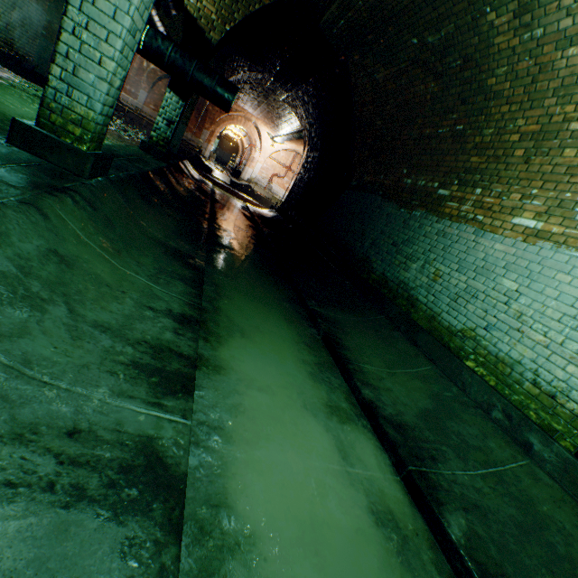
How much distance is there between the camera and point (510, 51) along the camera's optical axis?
149 inches

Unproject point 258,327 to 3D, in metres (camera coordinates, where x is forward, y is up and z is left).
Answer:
(3.12, -0.41, 0.33)

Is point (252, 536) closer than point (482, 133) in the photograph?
Yes

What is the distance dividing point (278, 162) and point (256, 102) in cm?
922

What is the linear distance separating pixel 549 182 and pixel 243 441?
4.36 meters

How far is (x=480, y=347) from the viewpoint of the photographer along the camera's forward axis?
137 inches

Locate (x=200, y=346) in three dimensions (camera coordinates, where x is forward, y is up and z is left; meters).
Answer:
(2.29, -0.46, 0.70)

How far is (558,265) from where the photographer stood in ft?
10.1

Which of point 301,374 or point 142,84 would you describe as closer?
point 301,374

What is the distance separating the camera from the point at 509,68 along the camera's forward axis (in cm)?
386

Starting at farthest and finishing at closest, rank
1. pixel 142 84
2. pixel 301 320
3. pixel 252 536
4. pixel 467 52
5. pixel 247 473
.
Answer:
pixel 142 84 → pixel 467 52 → pixel 301 320 → pixel 247 473 → pixel 252 536

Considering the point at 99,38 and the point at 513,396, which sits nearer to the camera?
the point at 99,38

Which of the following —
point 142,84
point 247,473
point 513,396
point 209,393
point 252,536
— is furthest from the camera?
point 142,84

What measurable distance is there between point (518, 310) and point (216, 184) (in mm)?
24265

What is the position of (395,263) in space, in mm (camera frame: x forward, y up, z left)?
(5312, 473, -1951)

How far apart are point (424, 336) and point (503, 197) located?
2.16 m

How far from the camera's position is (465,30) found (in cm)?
419

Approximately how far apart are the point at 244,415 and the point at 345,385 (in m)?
1.44

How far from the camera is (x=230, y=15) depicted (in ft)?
19.9

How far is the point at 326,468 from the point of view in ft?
6.12

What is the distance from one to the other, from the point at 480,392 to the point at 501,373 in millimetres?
313

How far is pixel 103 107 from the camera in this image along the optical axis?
8.92ft

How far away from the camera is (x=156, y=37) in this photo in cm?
590
